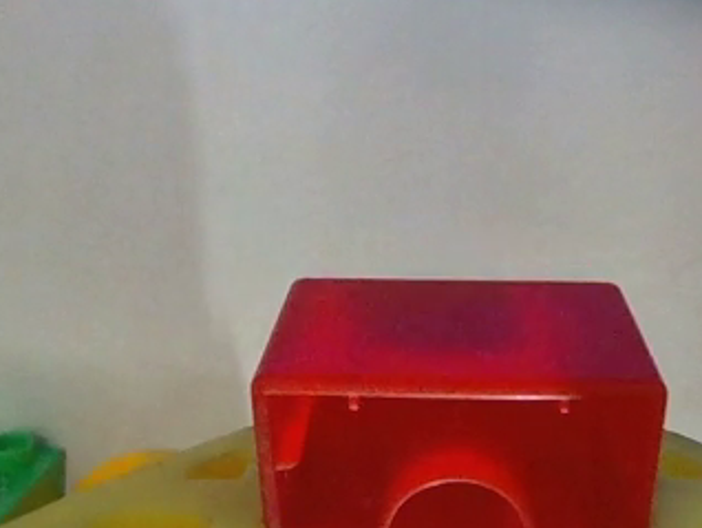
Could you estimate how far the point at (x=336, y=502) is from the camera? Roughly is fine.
3 inches

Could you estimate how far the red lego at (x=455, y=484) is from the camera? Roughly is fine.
3 inches

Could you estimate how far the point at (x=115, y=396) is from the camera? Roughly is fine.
7 inches

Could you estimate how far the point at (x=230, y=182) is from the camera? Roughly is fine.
7 inches

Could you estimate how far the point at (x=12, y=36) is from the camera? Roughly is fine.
7 inches

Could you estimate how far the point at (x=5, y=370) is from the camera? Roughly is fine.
7 inches

